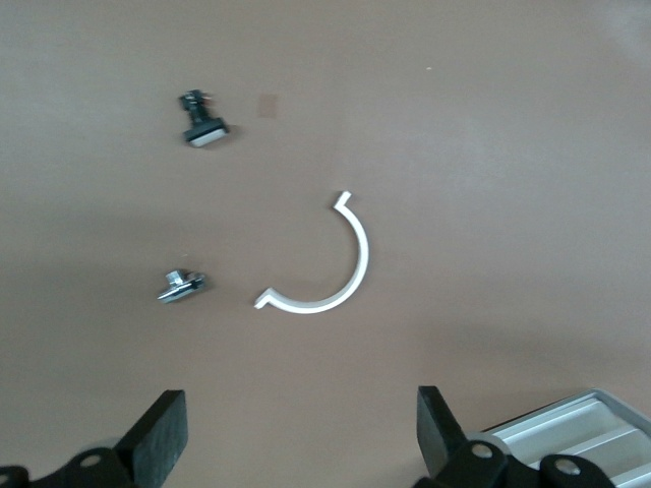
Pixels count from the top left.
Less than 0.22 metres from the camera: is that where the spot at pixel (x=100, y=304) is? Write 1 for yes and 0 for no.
0
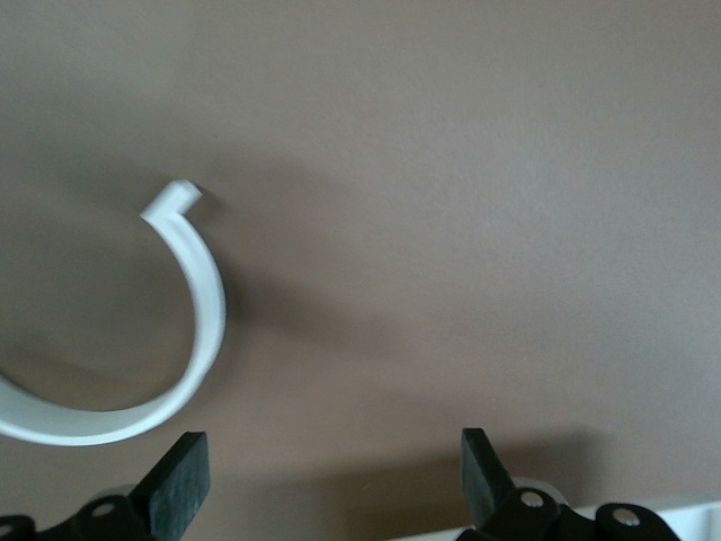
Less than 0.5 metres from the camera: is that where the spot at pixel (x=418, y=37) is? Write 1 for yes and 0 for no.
1
